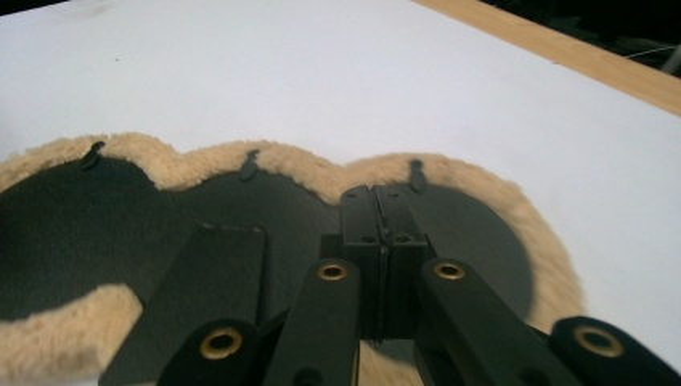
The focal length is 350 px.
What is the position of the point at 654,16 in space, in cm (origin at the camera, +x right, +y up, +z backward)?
(119.0, 66.5, -131.8)

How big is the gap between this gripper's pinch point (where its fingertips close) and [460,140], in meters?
0.153

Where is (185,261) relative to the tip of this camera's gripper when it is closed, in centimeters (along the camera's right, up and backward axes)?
(-7.0, -2.1, -2.6)

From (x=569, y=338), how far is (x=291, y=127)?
0.701 feet

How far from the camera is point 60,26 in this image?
1.081 ft

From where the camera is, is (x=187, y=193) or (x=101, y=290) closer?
(x=101, y=290)

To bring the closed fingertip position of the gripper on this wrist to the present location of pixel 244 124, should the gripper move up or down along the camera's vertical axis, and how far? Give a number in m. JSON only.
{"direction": "up", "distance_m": 0.055}

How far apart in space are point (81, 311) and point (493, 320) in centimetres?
13.0

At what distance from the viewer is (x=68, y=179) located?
0.179 meters

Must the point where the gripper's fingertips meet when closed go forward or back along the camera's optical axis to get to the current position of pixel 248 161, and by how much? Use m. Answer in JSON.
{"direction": "forward", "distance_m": 0.072}

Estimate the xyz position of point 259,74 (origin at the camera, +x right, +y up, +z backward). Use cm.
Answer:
(-6.6, 9.6, -28.5)

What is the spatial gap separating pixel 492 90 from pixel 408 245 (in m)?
0.243

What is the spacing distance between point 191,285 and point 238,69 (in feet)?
0.707

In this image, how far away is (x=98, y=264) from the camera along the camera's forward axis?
14.1 centimetres

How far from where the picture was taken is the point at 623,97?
27.4cm

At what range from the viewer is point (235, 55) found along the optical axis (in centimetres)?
30.3

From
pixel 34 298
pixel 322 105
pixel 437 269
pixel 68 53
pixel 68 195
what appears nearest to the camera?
pixel 437 269

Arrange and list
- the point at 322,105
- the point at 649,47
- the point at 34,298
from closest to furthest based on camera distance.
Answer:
the point at 34,298 → the point at 322,105 → the point at 649,47

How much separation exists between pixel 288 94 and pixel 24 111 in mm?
191

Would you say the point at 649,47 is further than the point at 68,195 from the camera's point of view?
Yes

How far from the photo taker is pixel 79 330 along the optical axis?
10.9cm

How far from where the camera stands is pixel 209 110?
256 mm

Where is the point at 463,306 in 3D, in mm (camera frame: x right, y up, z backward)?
(21, -20, -60)

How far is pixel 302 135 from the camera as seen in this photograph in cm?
24.0

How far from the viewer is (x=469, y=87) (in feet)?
0.915

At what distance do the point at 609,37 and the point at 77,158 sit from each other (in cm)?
188.5

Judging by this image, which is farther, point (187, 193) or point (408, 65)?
point (408, 65)
